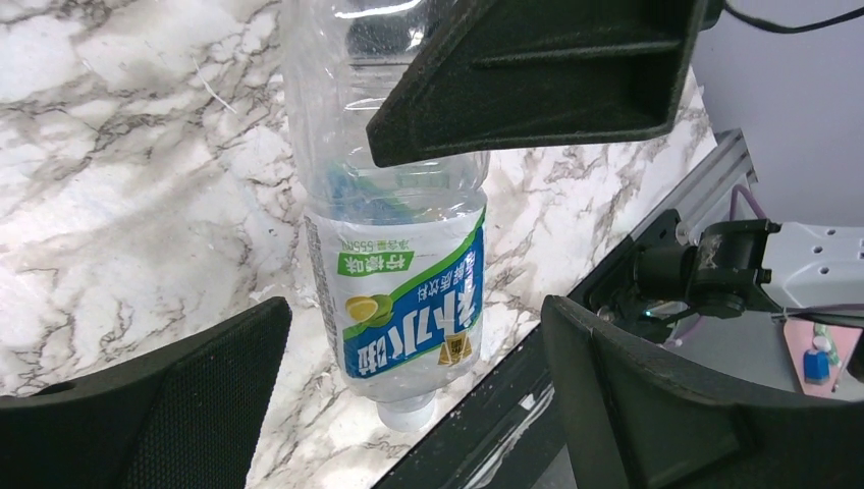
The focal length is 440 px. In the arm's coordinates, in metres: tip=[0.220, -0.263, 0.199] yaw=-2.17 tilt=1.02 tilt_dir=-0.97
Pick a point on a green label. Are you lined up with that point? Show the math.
Green label: at (358, 264)
Where the gripper would land if lowered straight down: (404, 303)
Offset right in the image ≈ -0.019 m
Offset up in the image ≈ 0.014 m
Image right, in the arm's axes = (cos(yaw), sin(yaw)) = (cos(-2.17), sin(-2.17)) = (-0.564, -0.826)
Image up, in the arm's axes = (-sin(yaw), cos(yaw)) = (0.826, -0.564)
Move = offset right · image right + offset up · image up = -0.019 · (-0.564, -0.826) + 0.014 · (0.826, -0.564) = (0.022, 0.008) m
New position = tip + move = (0.220, -0.263) + (0.022, 0.008) = (0.242, -0.255) m
Length of the move = √(0.022² + 0.008²) = 0.023 m
Lined up (within 0.02 m)? 0.023 ≥ 0.02, so no
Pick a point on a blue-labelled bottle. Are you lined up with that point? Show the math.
Blue-labelled bottle: at (394, 218)
Where the gripper would land if lowered straight down: (404, 303)
Offset right in the image ≈ -0.012 m
Offset up in the image ≈ 0.028 m
Image right, in the arm's axes = (cos(yaw), sin(yaw)) = (cos(-2.17), sin(-2.17)) = (-0.564, -0.826)
Image up, in the arm's axes = (-sin(yaw), cos(yaw)) = (0.826, -0.564)
Move = offset right · image right + offset up · image up = -0.012 · (-0.564, -0.826) + 0.028 · (0.826, -0.564) = (0.030, -0.006) m
New position = tip + move = (0.220, -0.263) + (0.030, -0.006) = (0.250, -0.269) m
Length of the move = √(0.030² + (-0.006)²) = 0.031 m
Lined up (within 0.02 m)? 0.031 ≥ 0.02, so no
